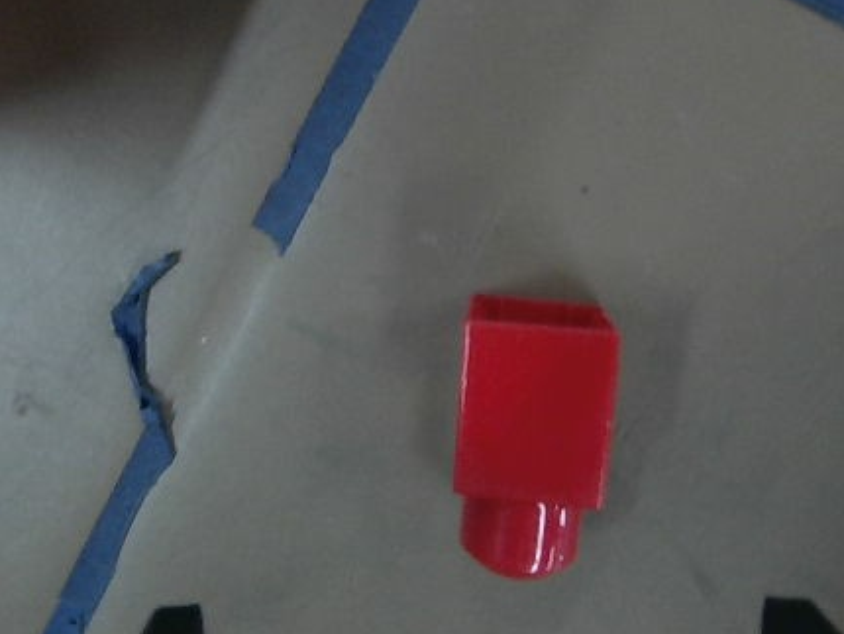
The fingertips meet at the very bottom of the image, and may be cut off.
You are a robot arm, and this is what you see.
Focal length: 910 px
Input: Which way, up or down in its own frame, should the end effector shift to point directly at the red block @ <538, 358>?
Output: up
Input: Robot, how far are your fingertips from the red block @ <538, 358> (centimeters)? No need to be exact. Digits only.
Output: 5
